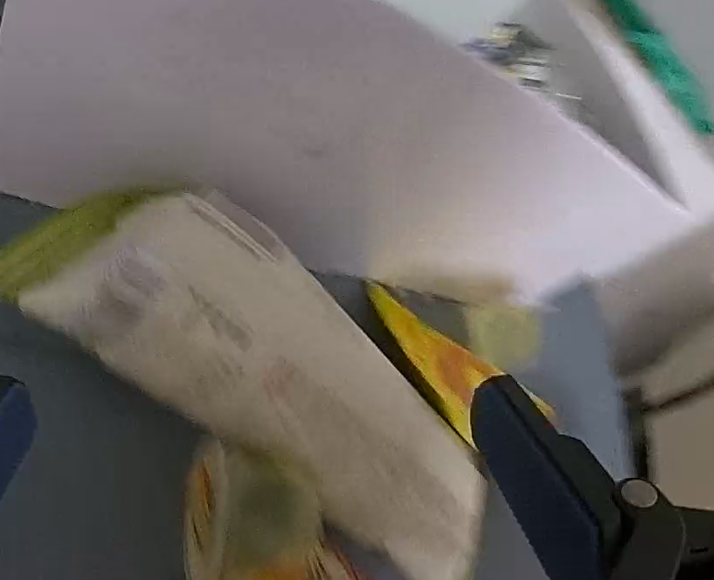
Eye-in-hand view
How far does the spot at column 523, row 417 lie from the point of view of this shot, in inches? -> 3.8 inches
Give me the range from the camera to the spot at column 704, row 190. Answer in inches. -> 23.5 inches
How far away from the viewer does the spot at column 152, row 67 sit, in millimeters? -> 110 millimeters
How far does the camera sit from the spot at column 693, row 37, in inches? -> 24.1 inches
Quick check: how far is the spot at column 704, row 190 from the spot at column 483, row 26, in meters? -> 0.461 meters
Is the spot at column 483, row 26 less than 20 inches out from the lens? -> Yep
